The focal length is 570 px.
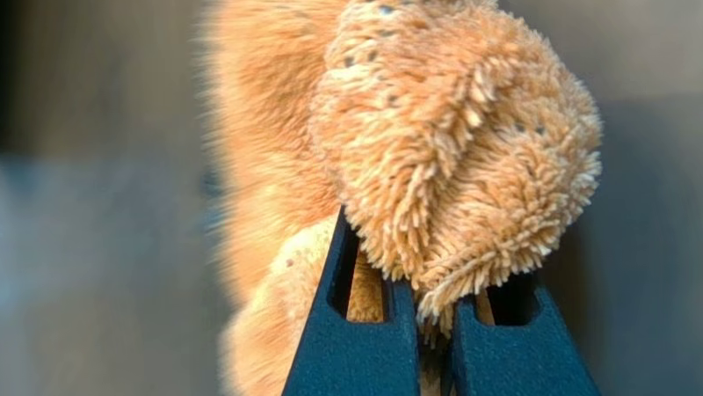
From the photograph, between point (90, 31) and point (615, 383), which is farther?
point (90, 31)

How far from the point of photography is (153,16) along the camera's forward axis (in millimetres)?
224

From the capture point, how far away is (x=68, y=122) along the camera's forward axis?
30.0 centimetres

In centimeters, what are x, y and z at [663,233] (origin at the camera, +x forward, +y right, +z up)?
(11.4, 6.5, -0.7)

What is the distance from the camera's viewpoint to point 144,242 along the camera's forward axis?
0.278m

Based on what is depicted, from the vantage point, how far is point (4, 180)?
1.295ft

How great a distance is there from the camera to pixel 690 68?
10.2cm

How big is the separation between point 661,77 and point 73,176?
0.975 feet

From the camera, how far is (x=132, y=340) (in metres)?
0.319

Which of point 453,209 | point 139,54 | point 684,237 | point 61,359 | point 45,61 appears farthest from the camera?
point 61,359

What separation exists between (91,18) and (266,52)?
7.06 inches

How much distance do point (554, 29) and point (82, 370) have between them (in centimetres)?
37.5

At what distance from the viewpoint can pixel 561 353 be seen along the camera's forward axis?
77 millimetres

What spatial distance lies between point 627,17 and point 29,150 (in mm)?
347

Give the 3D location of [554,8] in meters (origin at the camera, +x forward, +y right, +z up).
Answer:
(0.117, 0.044, 0.041)

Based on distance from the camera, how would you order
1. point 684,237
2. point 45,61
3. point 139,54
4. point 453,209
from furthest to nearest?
1. point 45,61
2. point 139,54
3. point 684,237
4. point 453,209

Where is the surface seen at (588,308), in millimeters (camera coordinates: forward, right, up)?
(131, 55, -26)

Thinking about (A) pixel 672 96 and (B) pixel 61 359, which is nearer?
(A) pixel 672 96

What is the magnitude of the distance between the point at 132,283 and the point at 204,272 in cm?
7.1

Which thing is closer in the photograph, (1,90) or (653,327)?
(653,327)

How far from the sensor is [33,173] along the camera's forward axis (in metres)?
0.352

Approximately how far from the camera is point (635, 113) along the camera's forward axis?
0.111 meters

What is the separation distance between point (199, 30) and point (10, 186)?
0.845 feet
